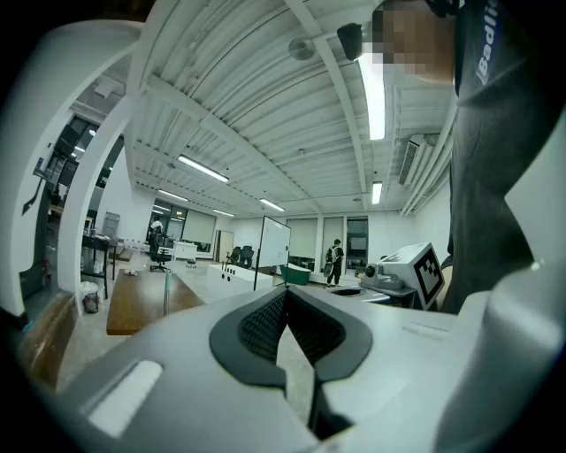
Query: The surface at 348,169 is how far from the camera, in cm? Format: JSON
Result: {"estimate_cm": 250.8}
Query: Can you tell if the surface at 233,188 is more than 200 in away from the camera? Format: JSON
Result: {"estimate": false}
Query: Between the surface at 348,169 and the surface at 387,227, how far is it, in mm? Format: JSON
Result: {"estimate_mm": 2754}
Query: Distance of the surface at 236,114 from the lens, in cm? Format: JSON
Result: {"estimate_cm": 152.9}
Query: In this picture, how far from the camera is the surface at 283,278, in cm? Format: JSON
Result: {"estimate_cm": 457.6}
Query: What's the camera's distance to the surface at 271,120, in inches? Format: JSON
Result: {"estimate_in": 64.3}
